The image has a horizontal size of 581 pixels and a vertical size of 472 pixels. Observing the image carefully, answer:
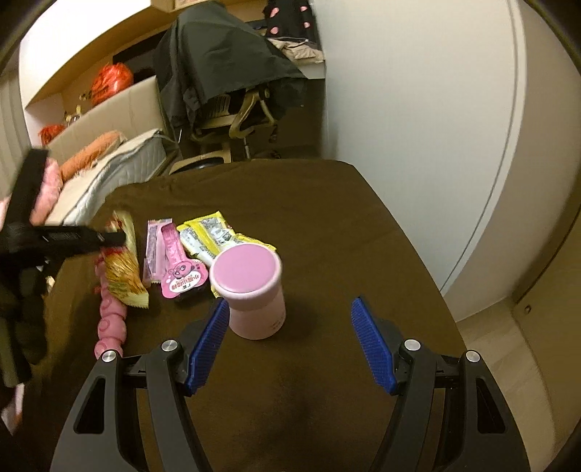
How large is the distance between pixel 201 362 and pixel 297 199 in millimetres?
277

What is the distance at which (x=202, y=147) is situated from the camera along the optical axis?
56.34 inches

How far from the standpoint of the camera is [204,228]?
247 mm

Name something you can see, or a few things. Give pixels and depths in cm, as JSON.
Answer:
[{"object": "pink lidded cup", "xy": [251, 291], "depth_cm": 13.4}]

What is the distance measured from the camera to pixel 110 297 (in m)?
0.17

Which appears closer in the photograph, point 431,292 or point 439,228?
point 431,292

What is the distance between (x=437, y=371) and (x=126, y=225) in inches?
12.40

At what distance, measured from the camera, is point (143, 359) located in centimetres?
6.6

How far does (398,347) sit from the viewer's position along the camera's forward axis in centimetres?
7.2

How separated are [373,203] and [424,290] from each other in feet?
0.53

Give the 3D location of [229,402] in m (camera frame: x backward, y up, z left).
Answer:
(-0.133, -0.119, 0.046)

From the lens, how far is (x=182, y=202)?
0.32 meters

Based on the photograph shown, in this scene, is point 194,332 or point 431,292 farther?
point 431,292

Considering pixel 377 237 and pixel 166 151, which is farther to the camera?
pixel 166 151

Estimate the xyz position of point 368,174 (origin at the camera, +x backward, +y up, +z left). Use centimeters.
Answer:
(-78.7, 26.2, -29.3)

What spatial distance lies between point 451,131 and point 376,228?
0.28 metres

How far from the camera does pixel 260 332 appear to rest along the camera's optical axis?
0.542 feet

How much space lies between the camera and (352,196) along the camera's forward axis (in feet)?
1.08
